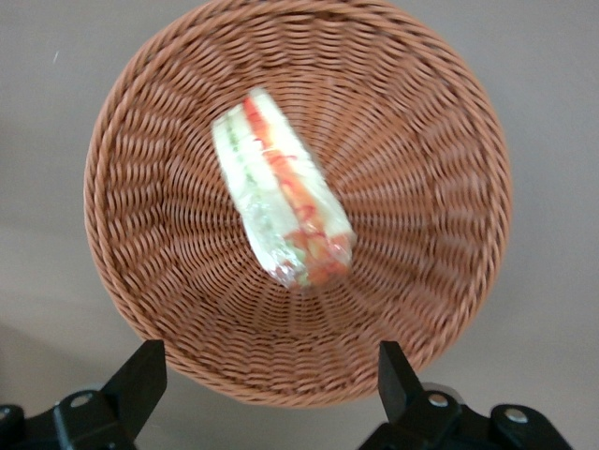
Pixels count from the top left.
1. What's the image-vertical offset of the sandwich near (281,202) from the gripper's line in the wrist camera? Tell me briefly.
5.9 cm up.
2. What forward distance along the gripper's axis separates the fingertips from the sandwich near (281,202)? Tell me briefly.
I'd say 6.7 cm.
